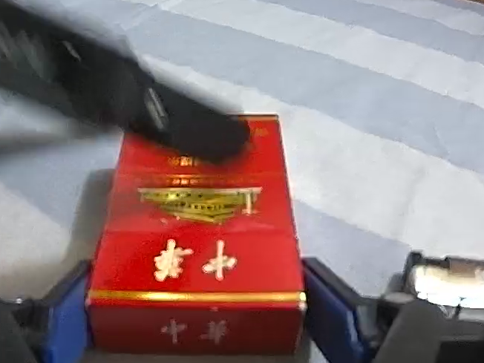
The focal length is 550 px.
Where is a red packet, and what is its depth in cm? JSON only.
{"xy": [197, 269], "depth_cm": 12.2}
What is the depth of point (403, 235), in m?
0.184
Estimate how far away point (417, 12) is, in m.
0.387
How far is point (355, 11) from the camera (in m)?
0.380
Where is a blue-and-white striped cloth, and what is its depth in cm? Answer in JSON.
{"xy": [440, 125], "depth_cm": 24.6}
